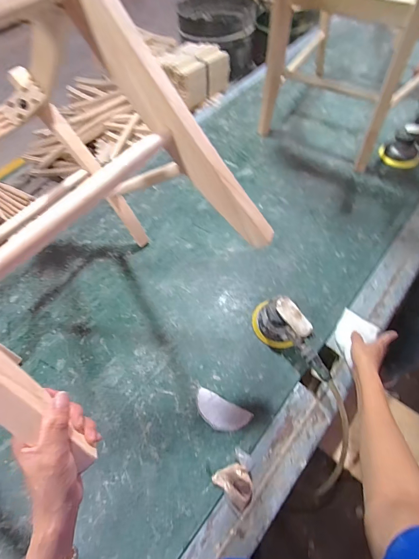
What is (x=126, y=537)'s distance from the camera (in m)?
0.538

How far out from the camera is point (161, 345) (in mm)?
723

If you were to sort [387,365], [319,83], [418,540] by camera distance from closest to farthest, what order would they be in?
[418,540], [387,365], [319,83]

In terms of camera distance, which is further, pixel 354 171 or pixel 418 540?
pixel 354 171

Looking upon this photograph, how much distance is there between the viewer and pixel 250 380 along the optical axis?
2.176 ft

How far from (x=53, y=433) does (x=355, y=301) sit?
68.3 cm

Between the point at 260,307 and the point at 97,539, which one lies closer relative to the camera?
the point at 97,539

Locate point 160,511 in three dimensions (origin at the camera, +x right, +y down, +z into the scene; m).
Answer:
(-0.087, 0.408, 0.555)

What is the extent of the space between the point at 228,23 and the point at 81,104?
128.7cm

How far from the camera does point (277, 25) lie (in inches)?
34.08

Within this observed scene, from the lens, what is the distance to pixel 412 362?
1.033 metres

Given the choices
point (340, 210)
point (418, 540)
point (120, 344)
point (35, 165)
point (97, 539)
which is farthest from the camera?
point (35, 165)

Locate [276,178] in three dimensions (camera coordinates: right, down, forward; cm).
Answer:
(20.7, -31.3, 97.7)

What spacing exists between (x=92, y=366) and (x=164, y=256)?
332mm

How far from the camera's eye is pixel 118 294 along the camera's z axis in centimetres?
80.4

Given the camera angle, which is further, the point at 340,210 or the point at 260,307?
the point at 340,210

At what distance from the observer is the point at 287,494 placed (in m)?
0.556

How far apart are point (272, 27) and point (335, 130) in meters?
0.397

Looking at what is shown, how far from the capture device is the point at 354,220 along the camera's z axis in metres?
0.877

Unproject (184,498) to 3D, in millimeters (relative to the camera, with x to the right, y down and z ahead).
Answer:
(-45, 390, 563)

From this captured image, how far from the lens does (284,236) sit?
86.8cm

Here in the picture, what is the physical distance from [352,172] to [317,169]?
0.337 feet

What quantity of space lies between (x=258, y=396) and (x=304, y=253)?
387 mm
